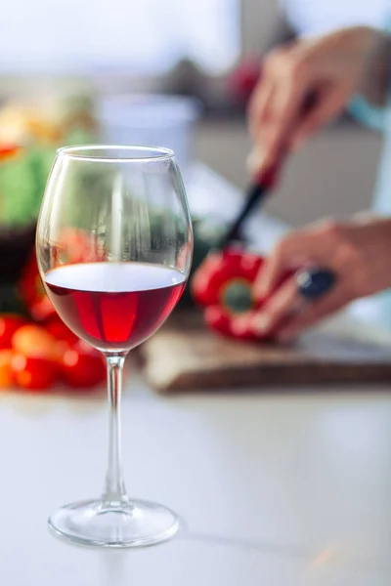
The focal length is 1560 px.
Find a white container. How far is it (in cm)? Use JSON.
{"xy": [151, 122], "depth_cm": 191.3}
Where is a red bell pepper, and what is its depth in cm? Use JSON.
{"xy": [228, 289], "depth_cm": 134.6}
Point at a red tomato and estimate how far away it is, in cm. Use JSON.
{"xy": [34, 342], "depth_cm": 120.3}
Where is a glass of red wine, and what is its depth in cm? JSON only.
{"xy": [115, 295], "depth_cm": 94.6}
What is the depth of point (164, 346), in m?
1.255
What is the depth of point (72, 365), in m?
1.177
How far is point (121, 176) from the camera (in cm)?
93.9
